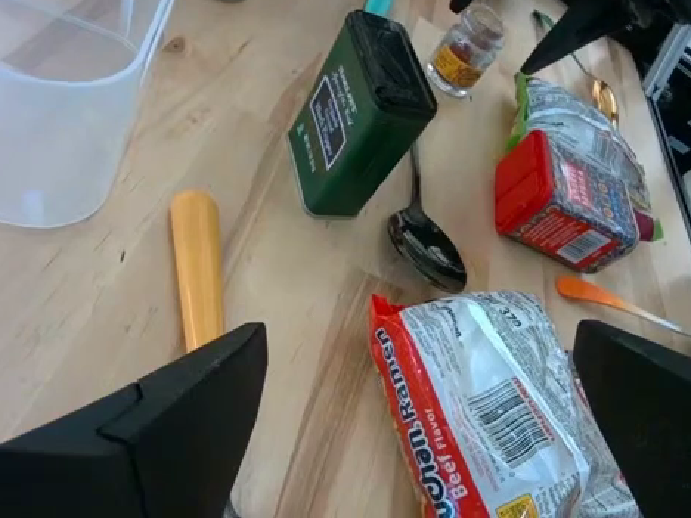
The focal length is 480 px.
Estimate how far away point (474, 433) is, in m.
0.18
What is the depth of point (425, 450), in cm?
18.6
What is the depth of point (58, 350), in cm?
16.6
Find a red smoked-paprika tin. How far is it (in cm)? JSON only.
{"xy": [567, 195], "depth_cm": 29.3}
